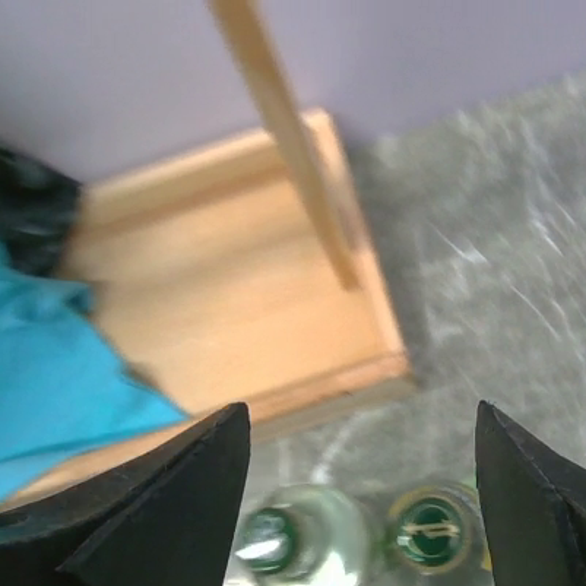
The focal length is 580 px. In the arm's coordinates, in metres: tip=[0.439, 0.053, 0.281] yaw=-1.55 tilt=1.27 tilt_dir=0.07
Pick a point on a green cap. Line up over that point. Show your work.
Green cap: pixel (269, 539)
Spot straight below the gripper: (439, 519)
Error right in the picture ≈ -0.058 m
Error up in the picture ≈ -0.024 m
Picture right, in the arm's axes = (cos(yaw), sin(yaw)) = (cos(-1.55), sin(-1.55)) = (0.021, -1.000)
Picture up, in the arm's axes = (-sin(yaw), cos(yaw)) = (1.000, 0.021)
Move = error right × picture right + error up × picture up = -0.058 × (0.021, -1.000) + (-0.024) × (1.000, 0.021) = (-0.025, 0.057) m
Goal = tip + move = (0.439, 0.053) + (-0.025, 0.057) = (0.414, 0.110) m
Length of the move = √((-0.025)² + 0.057²) = 0.062 m
Lined up before moving (within 0.02 m)? 0.062 ≥ 0.02, so no
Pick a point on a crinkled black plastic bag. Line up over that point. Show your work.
Crinkled black plastic bag: pixel (19, 198)
Spot straight below the gripper: (439, 519)
Error right in the picture ≈ -0.311 m
Error up in the picture ≈ 0.237 m
Picture right, in the arm's axes = (cos(yaw), sin(yaw)) = (cos(-1.55), sin(-1.55)) = (0.021, -1.000)
Picture up, in the arm's axes = (-sin(yaw), cos(yaw)) = (1.000, 0.021)
Move = error right × picture right + error up × picture up = -0.311 × (0.021, -1.000) + 0.237 × (1.000, 0.021) = (0.230, 0.316) m
Goal = tip + move = (0.439, 0.053) + (0.230, 0.316) = (0.669, 0.369) m
Length of the move = √(0.230² + 0.316²) = 0.391 m
Lined up before moving (within 0.02 m)? 0.391 ≥ 0.02, so no
